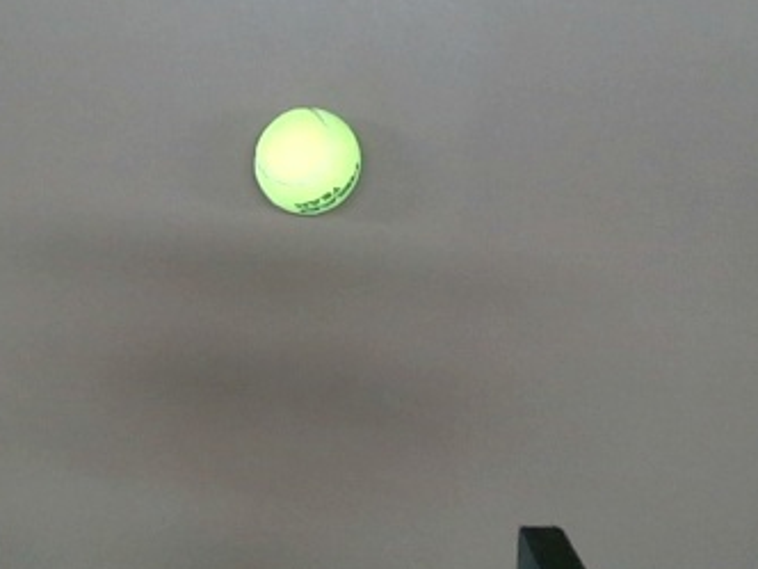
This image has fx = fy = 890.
Edge to edge, the ball at (309, 161) spans 0.066 m.
From the viewpoint of this photo, the ball at (309, 161) is 0.534 m away.
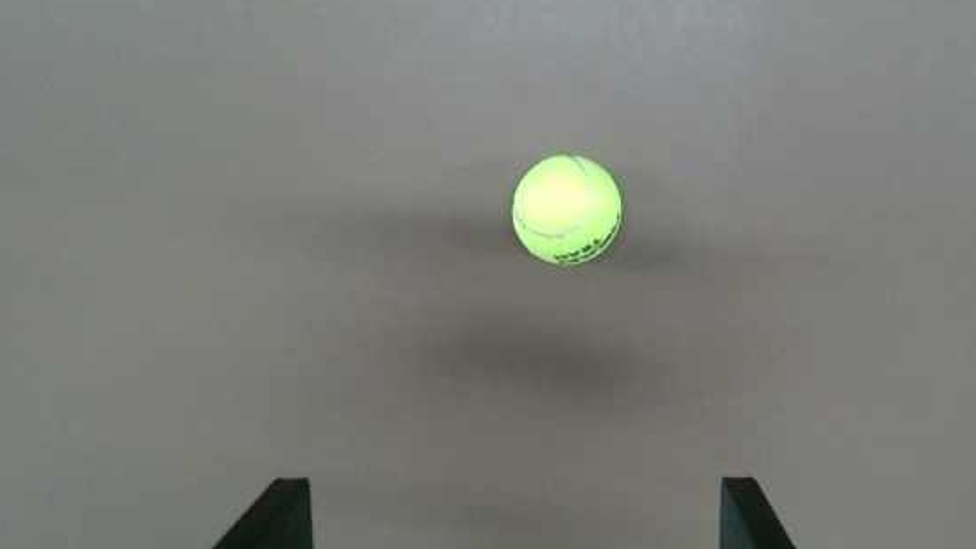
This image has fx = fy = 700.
From the viewpoint of this photo, the ball at (566, 212) is 0.402 m away.
